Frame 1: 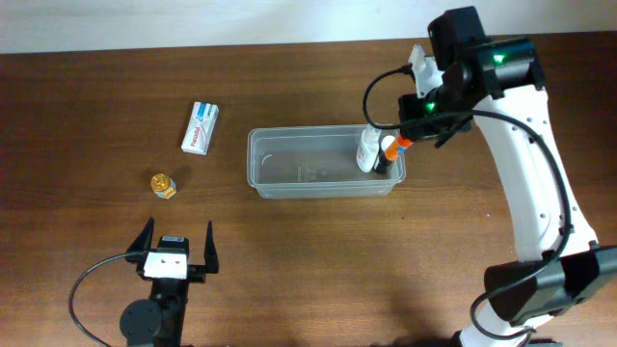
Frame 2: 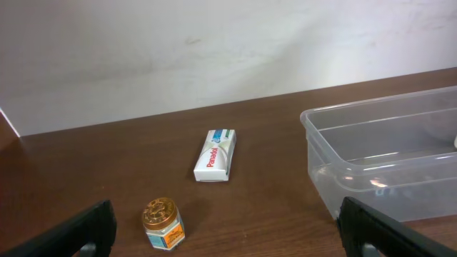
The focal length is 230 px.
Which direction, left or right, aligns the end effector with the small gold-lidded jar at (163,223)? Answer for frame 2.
left

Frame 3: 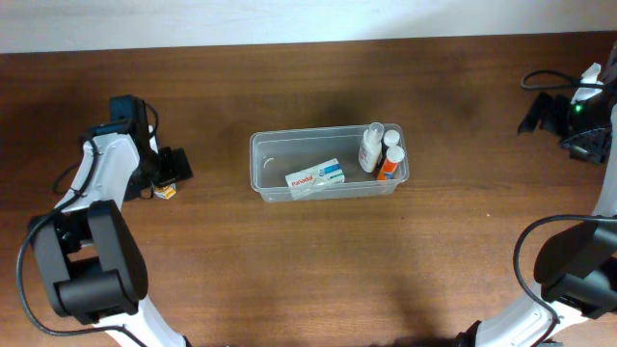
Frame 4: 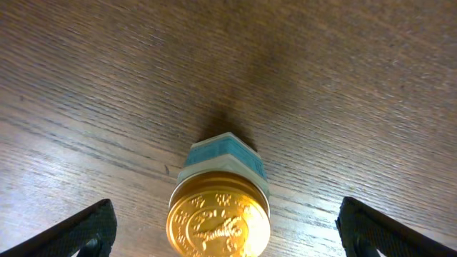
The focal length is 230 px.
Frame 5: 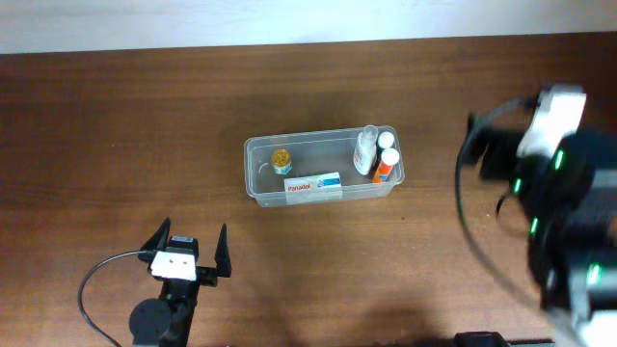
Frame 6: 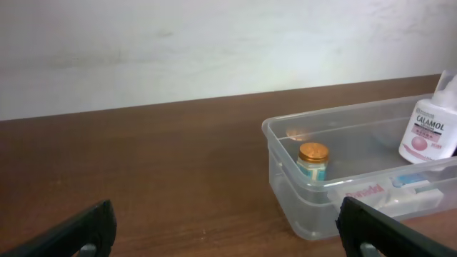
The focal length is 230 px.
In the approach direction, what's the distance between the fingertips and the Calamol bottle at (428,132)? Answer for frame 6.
approximately 225 millimeters

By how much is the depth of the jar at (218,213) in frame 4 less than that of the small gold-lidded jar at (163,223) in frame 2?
165 millimeters

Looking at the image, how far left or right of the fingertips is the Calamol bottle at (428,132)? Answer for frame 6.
288 millimeters to the right

